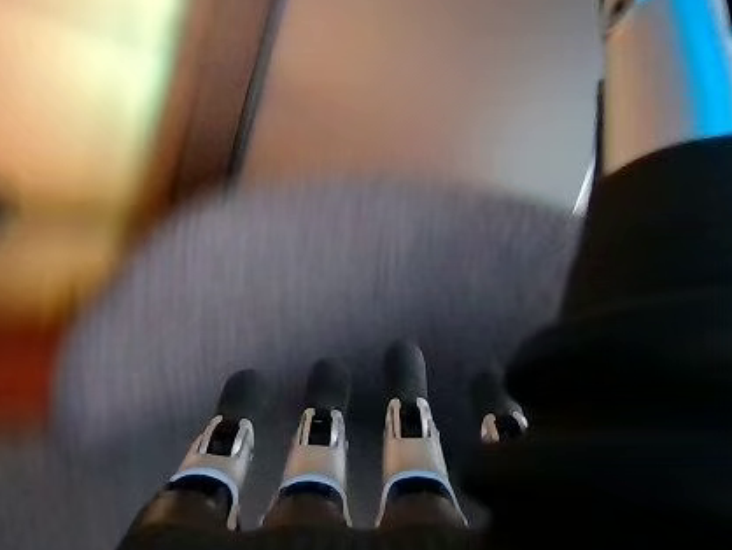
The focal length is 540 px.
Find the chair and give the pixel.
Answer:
(331, 270)

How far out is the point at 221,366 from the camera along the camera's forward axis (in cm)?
64.3

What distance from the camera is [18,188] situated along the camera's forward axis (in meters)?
0.926

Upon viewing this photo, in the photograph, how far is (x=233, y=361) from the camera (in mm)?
652

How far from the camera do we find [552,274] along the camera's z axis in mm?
725

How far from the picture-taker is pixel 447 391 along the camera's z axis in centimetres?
74.6

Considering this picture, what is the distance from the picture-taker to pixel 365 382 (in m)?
0.766

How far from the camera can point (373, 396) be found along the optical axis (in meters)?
0.776
